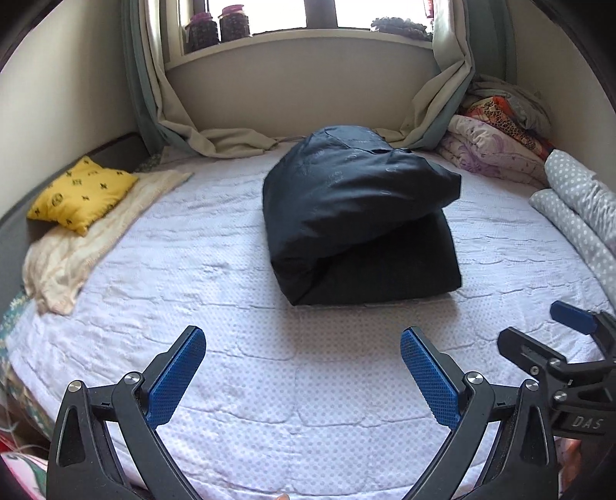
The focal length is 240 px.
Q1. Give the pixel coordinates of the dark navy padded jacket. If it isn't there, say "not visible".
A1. [357, 219]

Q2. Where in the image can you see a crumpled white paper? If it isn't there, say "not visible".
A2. not visible

